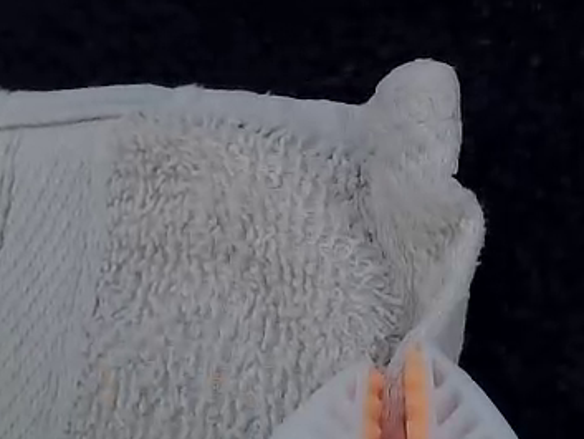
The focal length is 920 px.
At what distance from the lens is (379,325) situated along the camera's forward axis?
0.119m

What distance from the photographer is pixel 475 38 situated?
5.35 inches

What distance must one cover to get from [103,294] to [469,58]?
0.065 m

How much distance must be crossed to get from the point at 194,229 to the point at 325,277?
22mm

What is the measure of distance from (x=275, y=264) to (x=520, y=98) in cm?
4.3

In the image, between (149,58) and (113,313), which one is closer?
(113,313)

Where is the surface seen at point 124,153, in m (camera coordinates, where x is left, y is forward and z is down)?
(0.027, 0.143, -0.010)

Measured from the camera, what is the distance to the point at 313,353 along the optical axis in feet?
0.394

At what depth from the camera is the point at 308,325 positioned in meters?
0.122

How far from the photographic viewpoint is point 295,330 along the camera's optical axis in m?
0.122

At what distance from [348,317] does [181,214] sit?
0.103 feet

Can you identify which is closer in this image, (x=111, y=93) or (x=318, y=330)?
(x=318, y=330)

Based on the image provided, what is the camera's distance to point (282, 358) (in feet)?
0.397

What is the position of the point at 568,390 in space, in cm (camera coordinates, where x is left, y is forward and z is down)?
(-3.5, 11.0, 2.2)

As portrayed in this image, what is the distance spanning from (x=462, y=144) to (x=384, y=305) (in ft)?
0.087

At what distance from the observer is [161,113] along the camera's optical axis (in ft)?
0.475

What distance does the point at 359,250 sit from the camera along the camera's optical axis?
125 millimetres

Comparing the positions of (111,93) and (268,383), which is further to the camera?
(111,93)

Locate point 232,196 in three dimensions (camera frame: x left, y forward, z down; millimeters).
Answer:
(9, 134, -3)

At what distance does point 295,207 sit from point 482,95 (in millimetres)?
32

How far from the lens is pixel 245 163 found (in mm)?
137
